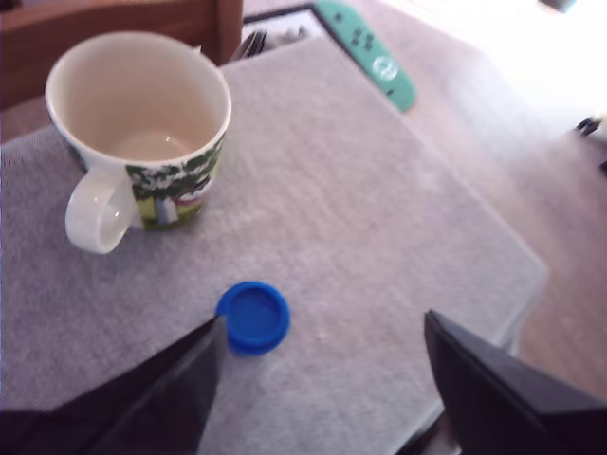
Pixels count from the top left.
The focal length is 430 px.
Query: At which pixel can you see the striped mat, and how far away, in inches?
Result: Not in view
Query: what depth is the blue coffee capsule at
I need it in inches.
Result: 8.2
Query: At what distance from the camera does pixel column 370, row 201 appear in inches?
Result: 11.9
Query: Let me know the depth of pixel column 3, row 394. I need it in inches.
Result: 7.8
Query: Locate the green coffee cup and estimate the distance from the camera (inches).
Result: column 139, row 133, 10.6 in
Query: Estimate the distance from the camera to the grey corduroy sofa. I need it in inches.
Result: Not in frame
Query: Locate the grey table mat with one point.
Result: column 360, row 218
